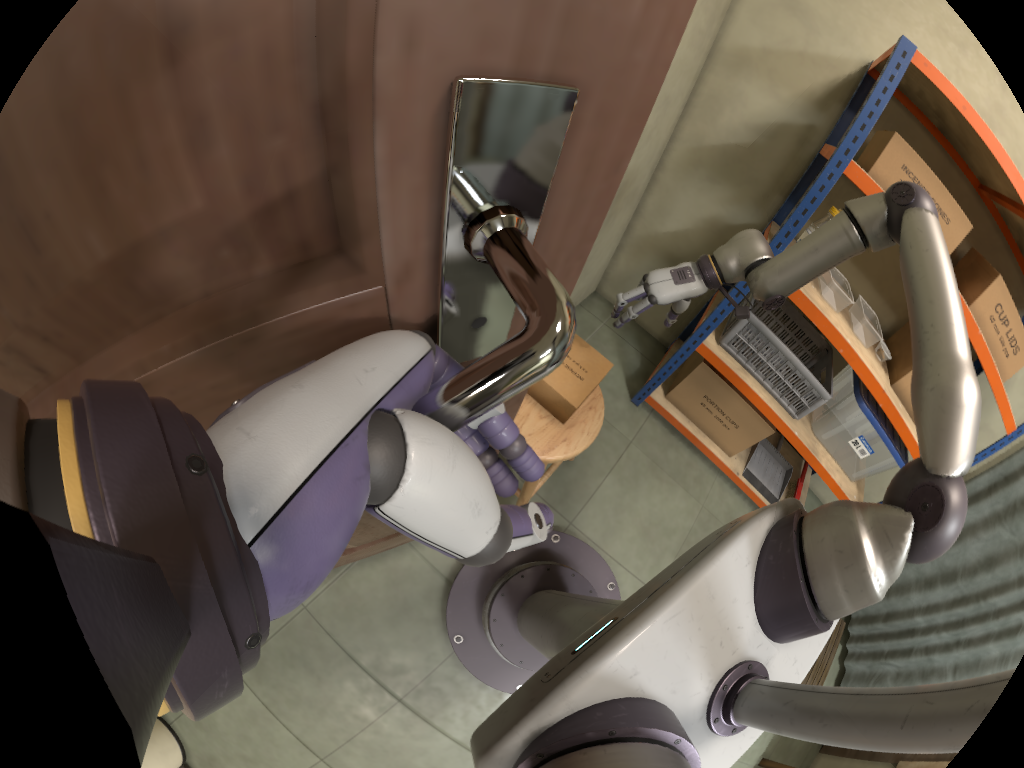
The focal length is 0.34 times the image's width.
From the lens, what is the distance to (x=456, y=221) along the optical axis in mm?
112

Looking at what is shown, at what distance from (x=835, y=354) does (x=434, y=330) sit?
1.488 metres

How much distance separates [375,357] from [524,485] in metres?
0.795

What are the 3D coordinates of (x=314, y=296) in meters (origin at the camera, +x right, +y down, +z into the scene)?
(-0.075, -0.033, 0.116)

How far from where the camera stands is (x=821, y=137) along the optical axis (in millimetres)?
559

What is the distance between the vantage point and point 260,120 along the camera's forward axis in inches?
2.29

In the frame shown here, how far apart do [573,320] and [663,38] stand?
4.41 inches

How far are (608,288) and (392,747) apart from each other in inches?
78.79

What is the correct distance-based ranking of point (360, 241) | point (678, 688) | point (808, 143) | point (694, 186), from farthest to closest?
1. point (694, 186)
2. point (808, 143)
3. point (678, 688)
4. point (360, 241)

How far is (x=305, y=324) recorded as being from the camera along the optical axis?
0.122 m

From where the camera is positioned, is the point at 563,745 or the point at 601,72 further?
the point at 563,745

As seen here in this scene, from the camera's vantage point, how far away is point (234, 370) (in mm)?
118

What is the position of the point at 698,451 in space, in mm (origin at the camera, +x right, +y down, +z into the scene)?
(774, 280, 1291)

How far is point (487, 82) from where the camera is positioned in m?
0.071

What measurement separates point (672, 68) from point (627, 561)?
4.899 ft

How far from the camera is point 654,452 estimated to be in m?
1.253

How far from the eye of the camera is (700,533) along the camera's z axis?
1113 mm

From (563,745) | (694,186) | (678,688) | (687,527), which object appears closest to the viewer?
(563,745)

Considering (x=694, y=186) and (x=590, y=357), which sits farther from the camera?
(x=694, y=186)

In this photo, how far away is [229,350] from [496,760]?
33.4cm

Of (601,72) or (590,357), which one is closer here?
(601,72)

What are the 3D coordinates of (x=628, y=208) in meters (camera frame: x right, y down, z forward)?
(0.436, -0.656, 1.143)

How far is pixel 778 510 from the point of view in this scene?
0.316m
